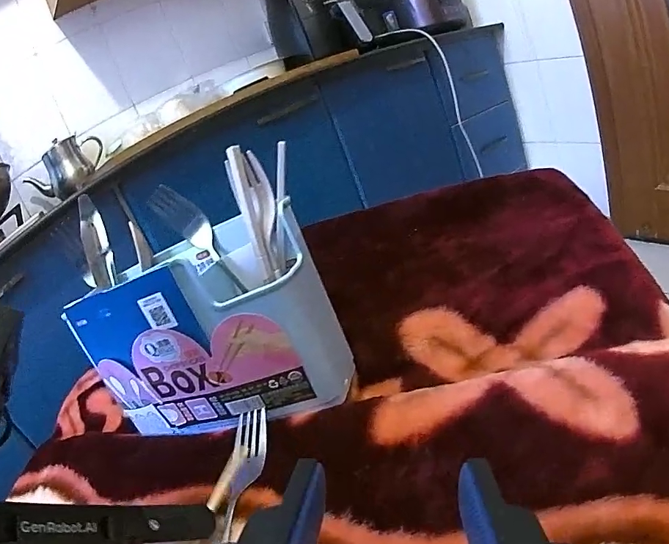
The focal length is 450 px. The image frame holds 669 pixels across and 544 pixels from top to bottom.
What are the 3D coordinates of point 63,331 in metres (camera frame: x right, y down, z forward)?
(-0.456, 0.076, 0.651)

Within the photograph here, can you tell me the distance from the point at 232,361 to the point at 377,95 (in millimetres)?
915

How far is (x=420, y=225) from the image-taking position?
0.45 meters

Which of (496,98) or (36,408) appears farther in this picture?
(496,98)

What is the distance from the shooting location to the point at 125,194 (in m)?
0.70

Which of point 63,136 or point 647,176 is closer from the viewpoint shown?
point 63,136

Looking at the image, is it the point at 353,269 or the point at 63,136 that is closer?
the point at 353,269

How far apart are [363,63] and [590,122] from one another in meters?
0.78

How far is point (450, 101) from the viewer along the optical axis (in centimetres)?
118.7

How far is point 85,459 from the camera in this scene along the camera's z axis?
32.0 centimetres

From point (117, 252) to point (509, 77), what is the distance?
1.31 metres

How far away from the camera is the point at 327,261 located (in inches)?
18.10

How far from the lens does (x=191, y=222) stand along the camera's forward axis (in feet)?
1.00

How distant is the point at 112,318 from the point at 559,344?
0.935 ft

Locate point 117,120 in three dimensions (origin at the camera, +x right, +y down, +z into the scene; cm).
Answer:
(-61.1, -44.8, 111.6)

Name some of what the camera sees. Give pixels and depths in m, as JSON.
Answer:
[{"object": "blanket-covered table", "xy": [535, 302], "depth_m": 0.277}, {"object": "blue kitchen counter", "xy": [359, 111], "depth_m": 0.997}]

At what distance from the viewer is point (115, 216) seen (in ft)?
2.29

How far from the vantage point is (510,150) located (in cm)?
140.9
